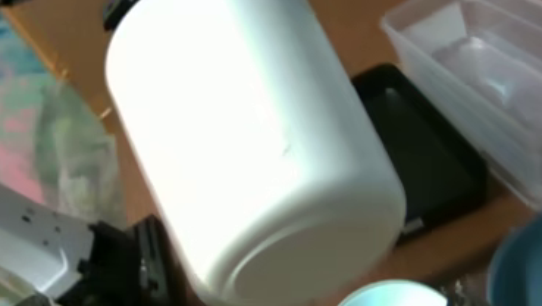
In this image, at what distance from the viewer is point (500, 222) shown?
478mm

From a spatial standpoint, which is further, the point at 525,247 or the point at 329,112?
the point at 525,247

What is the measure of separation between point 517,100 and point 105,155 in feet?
2.715

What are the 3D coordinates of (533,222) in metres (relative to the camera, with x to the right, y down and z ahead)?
(0.219, 0.058, 0.411)

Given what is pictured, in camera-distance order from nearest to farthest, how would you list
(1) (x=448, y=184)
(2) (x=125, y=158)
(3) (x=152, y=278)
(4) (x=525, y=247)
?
(4) (x=525, y=247), (1) (x=448, y=184), (3) (x=152, y=278), (2) (x=125, y=158)

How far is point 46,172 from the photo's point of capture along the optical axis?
1022 millimetres

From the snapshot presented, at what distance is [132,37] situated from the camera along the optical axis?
15.2 centimetres

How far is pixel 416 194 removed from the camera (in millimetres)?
542

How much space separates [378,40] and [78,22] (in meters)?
0.567

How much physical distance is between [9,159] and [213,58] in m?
1.005

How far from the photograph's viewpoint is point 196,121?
134 millimetres

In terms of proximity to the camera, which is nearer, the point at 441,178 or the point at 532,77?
the point at 441,178

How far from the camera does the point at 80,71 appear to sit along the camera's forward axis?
959 mm

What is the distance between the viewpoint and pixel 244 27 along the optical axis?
0.144m

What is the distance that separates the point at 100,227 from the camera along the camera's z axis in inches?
18.92

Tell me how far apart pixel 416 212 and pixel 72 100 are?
2.592 ft

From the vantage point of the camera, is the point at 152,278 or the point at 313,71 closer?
the point at 313,71

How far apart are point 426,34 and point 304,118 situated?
23.46 inches

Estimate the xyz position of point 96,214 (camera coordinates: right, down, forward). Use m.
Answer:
(-0.414, 0.144, 1.100)

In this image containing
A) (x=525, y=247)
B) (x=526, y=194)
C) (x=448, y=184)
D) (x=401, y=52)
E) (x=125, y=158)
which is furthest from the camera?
(x=125, y=158)

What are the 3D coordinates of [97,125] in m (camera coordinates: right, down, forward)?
(-0.386, -0.061, 1.038)

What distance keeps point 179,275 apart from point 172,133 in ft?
1.653

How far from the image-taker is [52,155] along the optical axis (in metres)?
1.018
